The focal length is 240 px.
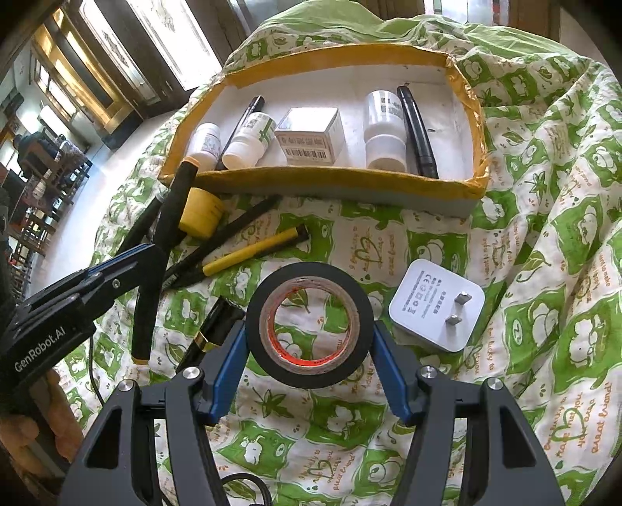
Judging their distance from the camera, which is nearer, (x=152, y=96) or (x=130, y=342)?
(x=130, y=342)

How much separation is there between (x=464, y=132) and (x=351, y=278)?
0.163 meters

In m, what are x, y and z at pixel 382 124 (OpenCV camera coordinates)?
(0.052, -0.098, 0.145)

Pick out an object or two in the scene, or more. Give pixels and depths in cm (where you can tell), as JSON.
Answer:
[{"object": "black tape roll", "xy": [309, 325], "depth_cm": 14.4}, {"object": "yellow pen", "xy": [253, 253], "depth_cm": 17.0}, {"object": "small barcoded carton", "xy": [311, 136], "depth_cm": 15.9}, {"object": "white plug", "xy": [437, 308], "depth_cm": 11.3}, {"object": "cloth", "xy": [564, 234]}]

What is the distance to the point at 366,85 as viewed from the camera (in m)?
0.209

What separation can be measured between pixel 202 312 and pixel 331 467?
0.145m

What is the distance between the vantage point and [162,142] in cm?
26.6

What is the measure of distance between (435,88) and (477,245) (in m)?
0.181

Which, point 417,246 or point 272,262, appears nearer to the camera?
point 417,246

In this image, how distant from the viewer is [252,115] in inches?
7.47

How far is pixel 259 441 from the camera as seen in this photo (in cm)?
11.7

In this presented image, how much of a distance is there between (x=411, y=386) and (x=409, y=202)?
115 millimetres

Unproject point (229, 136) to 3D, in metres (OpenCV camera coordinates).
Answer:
(-0.094, -0.146, 0.239)

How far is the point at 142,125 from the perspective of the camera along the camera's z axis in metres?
1.758

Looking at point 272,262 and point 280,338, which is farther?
point 272,262

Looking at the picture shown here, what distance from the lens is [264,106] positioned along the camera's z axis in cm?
24.5

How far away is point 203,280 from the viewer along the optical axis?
180 mm

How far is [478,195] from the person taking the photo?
4.35 inches
